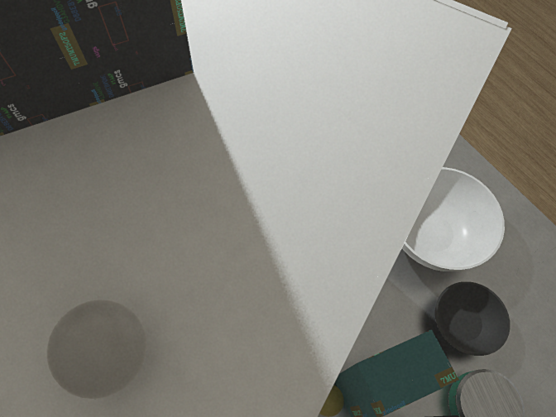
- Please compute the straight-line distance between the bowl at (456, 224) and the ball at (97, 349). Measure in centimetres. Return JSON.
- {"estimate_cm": 66.3}
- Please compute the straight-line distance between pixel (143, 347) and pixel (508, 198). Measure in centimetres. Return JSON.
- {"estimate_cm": 71.9}
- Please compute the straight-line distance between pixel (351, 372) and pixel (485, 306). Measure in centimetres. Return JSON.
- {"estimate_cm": 26.1}
